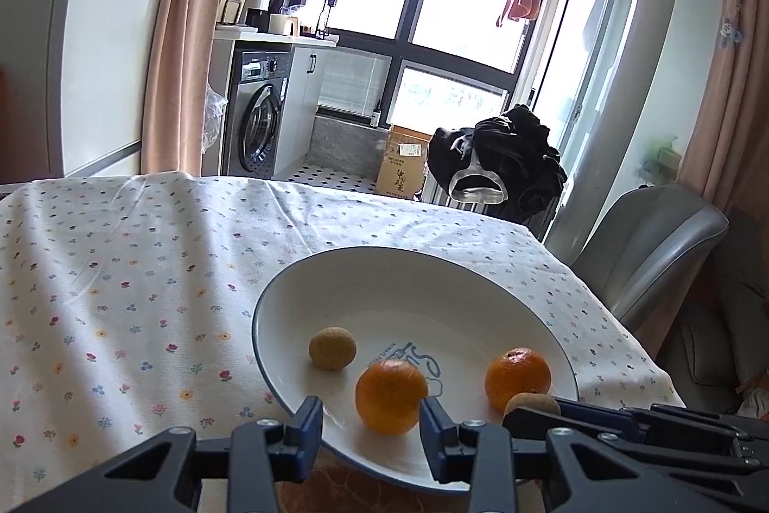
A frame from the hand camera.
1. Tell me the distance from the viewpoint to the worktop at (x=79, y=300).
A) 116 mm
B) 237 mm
B
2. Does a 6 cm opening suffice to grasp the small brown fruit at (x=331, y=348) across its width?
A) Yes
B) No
A
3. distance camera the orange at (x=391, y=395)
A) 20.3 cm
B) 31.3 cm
A
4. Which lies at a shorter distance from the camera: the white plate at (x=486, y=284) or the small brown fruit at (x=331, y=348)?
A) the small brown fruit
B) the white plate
A
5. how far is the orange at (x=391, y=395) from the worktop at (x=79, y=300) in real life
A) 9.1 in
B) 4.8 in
A
